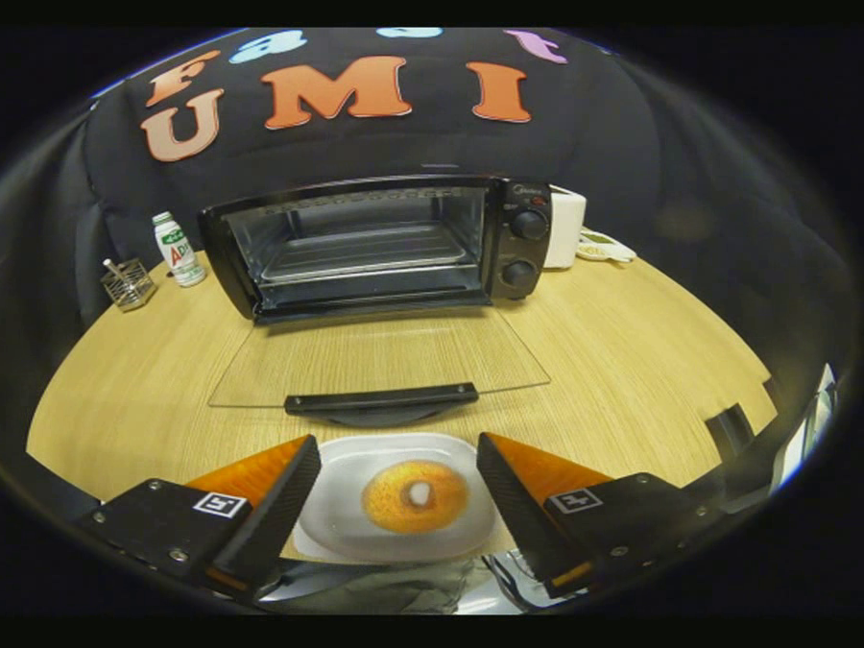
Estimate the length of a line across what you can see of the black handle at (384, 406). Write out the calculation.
Real size ≈ 13.9 cm
Opposite edges: (293, 414), (475, 400)
Apparent size = √((475 - 293)² + (414 - 400)²) = 183 px
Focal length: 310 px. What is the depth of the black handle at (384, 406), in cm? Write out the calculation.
Depth = focal length · real size / apparent size = 310 · 13.9 / 183 = 23.5 cm
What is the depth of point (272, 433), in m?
0.251
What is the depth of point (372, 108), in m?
0.591
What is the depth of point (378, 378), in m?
0.303
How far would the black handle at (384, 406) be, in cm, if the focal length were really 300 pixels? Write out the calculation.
Depth = focal length · real size / apparent size = 300 · 13.9 / 183 = 22.8 cm
